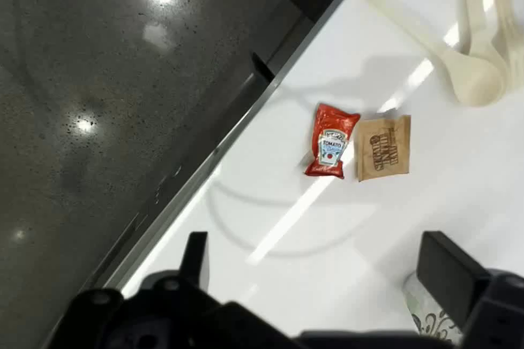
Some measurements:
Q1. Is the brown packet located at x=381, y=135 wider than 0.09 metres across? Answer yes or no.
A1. No

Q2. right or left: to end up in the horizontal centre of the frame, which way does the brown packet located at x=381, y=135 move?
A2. Left

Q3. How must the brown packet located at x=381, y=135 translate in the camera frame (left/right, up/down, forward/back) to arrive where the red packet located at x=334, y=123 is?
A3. Left 0.044 metres, up 0.010 metres, back 0.003 metres

